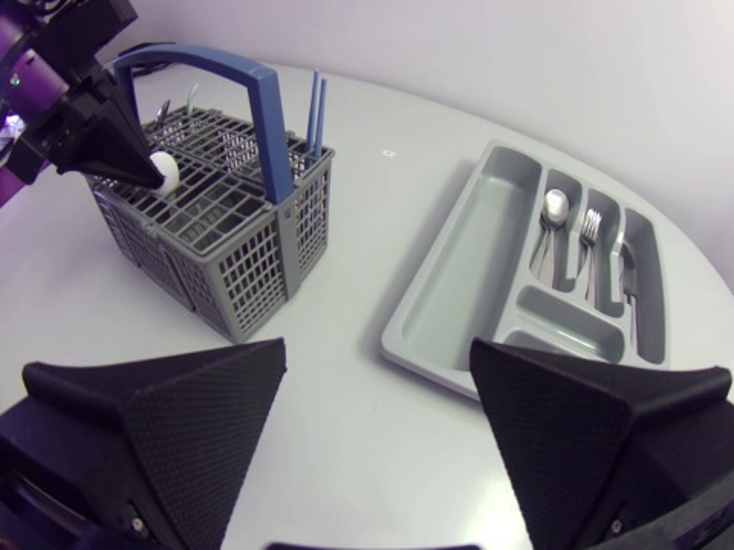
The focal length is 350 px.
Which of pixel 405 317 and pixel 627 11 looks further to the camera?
pixel 627 11

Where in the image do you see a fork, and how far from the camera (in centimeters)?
(591, 229), 41.2 centimeters

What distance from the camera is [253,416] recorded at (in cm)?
8.5

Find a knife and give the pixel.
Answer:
(626, 268)

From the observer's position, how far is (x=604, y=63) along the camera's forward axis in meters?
0.43

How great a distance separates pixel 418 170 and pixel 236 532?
1.560ft

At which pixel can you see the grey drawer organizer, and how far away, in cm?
(459,291), 34.3 cm

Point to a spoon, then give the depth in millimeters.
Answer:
(554, 207), 417 millimeters

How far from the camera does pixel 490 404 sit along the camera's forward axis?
0.296 feet

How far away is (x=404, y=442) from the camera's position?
246 mm

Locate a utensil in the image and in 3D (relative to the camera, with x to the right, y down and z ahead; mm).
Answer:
(164,168), at (-151, -76, 218)

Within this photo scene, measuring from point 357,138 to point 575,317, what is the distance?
1.346ft

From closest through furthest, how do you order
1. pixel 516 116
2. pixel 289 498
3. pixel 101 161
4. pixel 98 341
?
pixel 101 161 < pixel 289 498 < pixel 98 341 < pixel 516 116

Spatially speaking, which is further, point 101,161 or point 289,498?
point 289,498

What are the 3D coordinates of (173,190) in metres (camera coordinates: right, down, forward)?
(-0.147, -0.062, 0.229)

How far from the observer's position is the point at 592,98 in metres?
0.49

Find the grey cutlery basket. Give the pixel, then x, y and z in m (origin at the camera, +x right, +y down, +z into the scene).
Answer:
[213,229], at (-0.099, -0.028, 0.207)

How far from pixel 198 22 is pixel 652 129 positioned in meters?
1.22

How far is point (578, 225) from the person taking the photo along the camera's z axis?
384 millimetres

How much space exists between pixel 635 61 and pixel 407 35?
18.13 inches

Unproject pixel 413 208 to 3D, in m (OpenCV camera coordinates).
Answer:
(0.057, -0.082, 0.422)

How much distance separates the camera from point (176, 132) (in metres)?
0.28

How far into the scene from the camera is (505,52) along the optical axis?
52.4 cm
